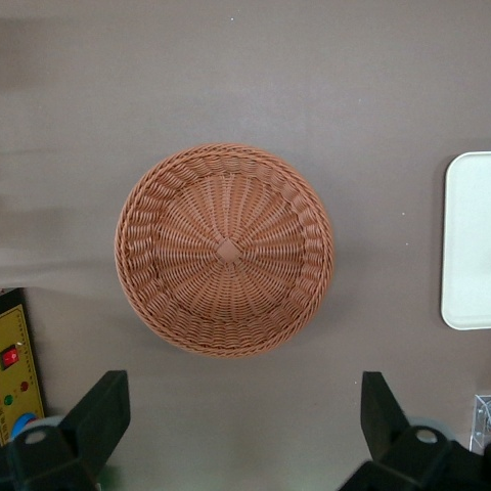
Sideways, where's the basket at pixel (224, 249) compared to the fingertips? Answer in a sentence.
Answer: That's 0.063 meters to the left.
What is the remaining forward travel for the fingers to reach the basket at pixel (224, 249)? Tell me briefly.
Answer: Approx. 0.416 meters.
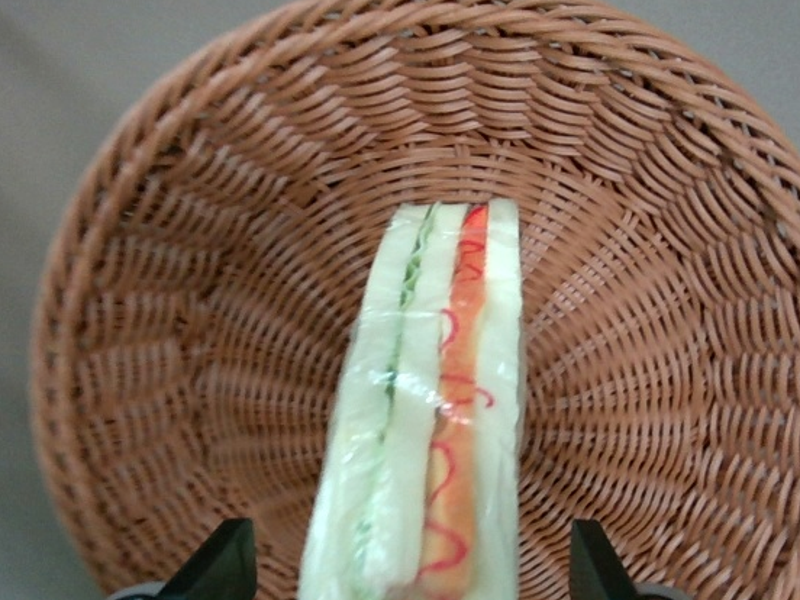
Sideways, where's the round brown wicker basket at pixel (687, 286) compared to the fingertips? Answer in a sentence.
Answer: That's 0.104 meters to the right.
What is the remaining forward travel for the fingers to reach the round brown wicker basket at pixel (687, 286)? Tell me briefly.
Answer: Approx. 0.072 meters.
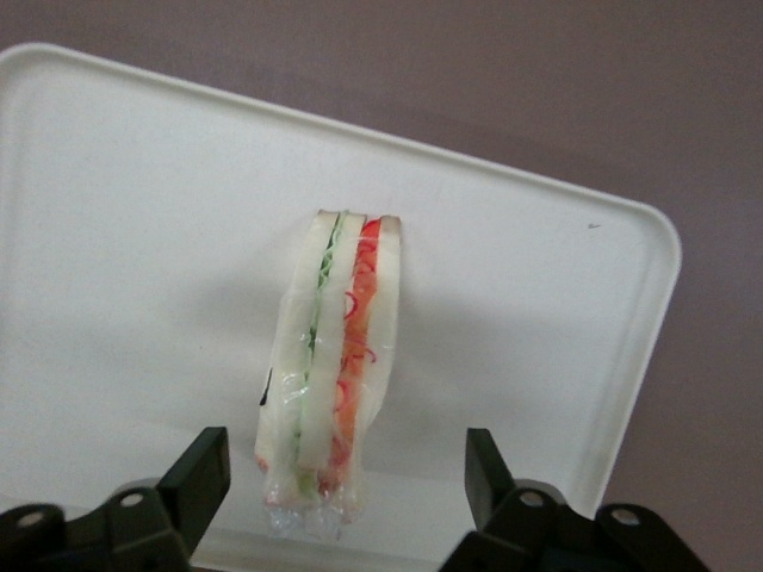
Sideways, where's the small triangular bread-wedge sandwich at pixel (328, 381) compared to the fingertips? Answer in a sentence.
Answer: That's 0.011 meters to the left.
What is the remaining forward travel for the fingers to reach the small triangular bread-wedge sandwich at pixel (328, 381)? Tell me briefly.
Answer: Approx. 0.029 meters.
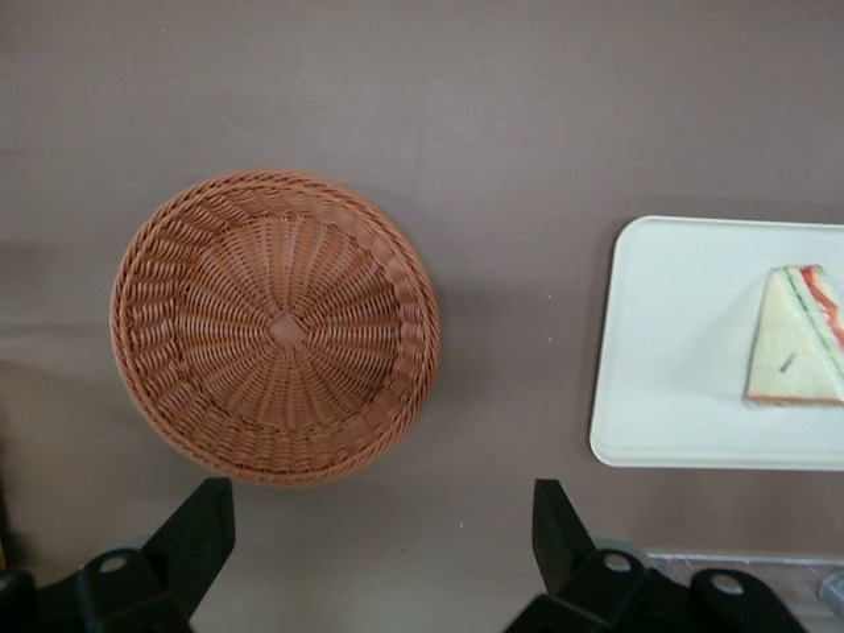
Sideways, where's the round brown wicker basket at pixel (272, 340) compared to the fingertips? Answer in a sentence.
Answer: That's 0.137 meters to the left.
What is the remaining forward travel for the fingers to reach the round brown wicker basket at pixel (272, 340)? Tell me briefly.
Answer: Approx. 0.342 meters.
